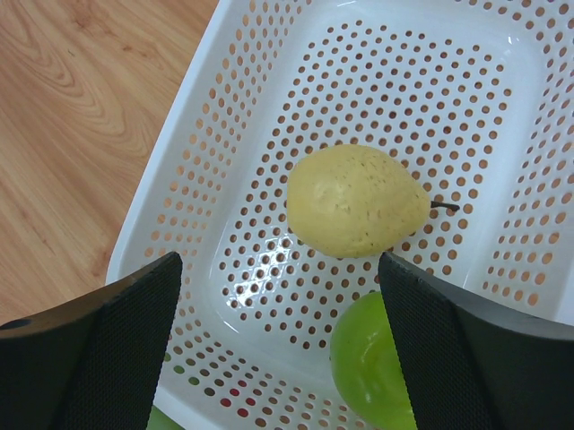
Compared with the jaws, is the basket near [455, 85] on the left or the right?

Right.

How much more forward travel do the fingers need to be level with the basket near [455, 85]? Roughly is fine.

Still 17 cm.

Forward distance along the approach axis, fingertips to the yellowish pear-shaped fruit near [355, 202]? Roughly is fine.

That'd be 6 cm.

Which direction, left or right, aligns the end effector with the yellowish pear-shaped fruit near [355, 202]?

Right.

